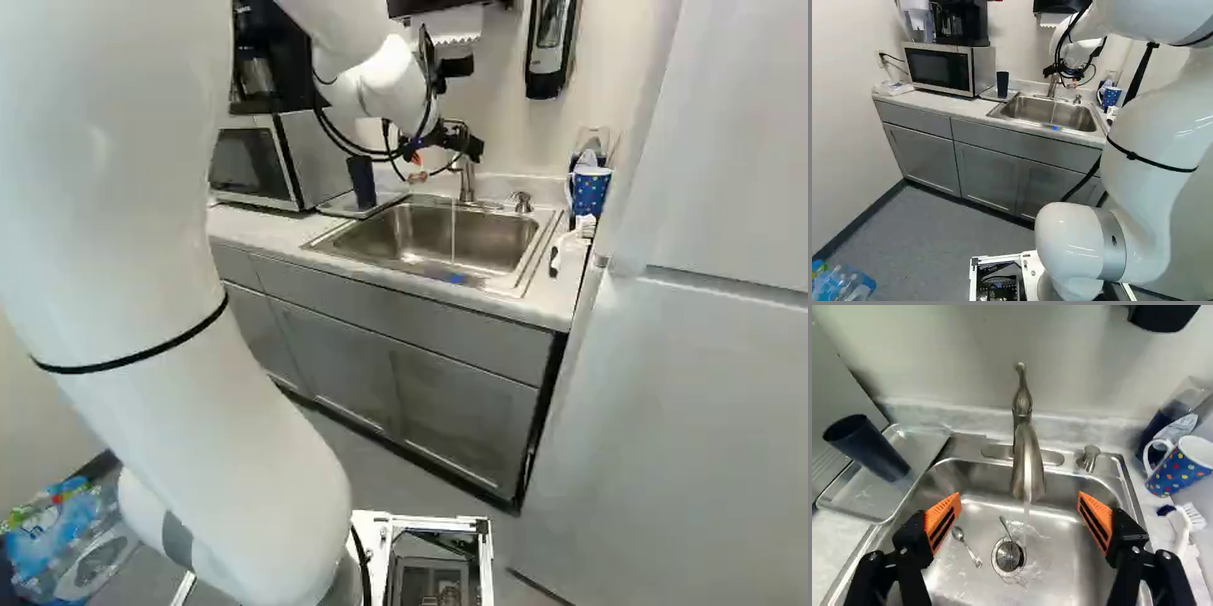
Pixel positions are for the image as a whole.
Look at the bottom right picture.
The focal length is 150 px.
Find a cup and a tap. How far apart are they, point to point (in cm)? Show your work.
Cup: pixel (870, 449), depth ~ 32.3 cm
Tap: pixel (1026, 462), depth ~ 20.7 cm
Difference across the image ~ 33.9 cm
Depth difference = 32.3 - 20.7 = 11.6 cm
Straight-line distance = sqrt(difference across the image**2 + depth difference**2) = sqrt(33.9**2 + 11.6**2) = 35.8 cm
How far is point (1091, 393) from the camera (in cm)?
39.4
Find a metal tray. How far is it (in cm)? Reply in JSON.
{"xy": [865, 494], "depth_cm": 38.7}
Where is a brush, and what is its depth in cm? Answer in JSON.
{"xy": [1181, 525], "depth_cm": 31.6}
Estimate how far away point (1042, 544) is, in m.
0.511
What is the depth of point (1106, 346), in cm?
31.3
